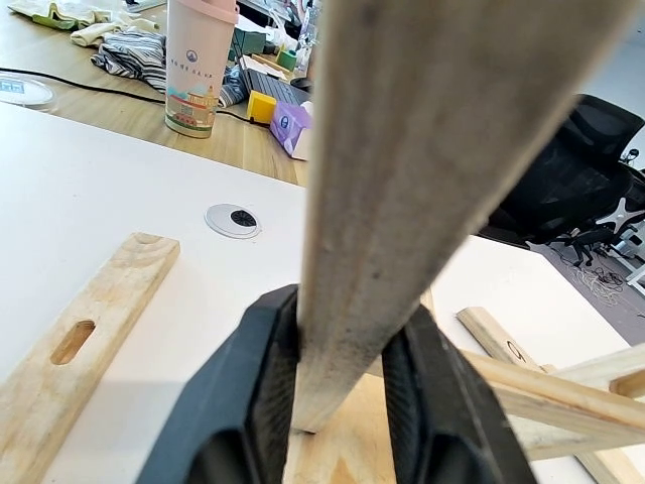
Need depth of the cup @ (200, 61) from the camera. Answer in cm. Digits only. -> 39.6
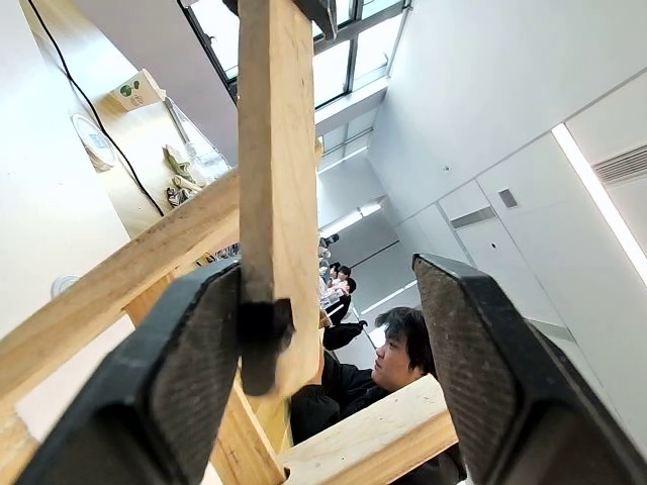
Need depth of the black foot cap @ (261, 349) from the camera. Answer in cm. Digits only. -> 8.2
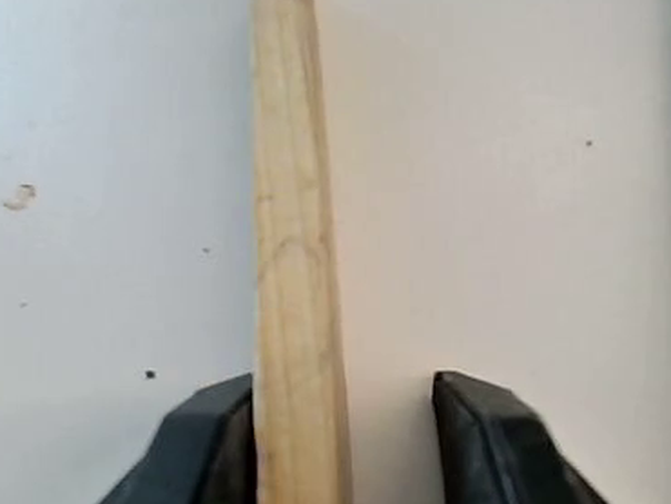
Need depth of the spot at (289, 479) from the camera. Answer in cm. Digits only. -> 7.1
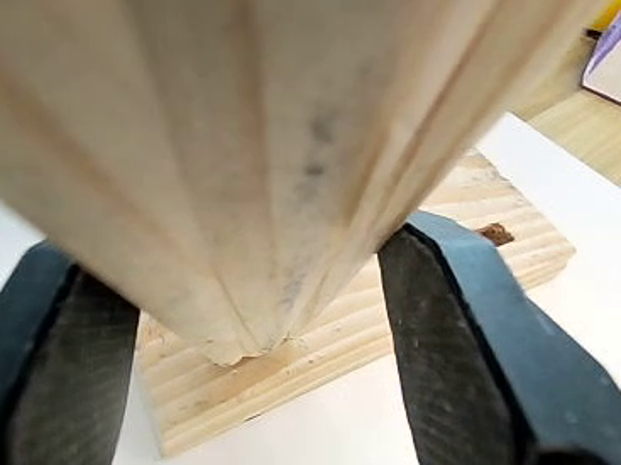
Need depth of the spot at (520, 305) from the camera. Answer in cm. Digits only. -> 6.8
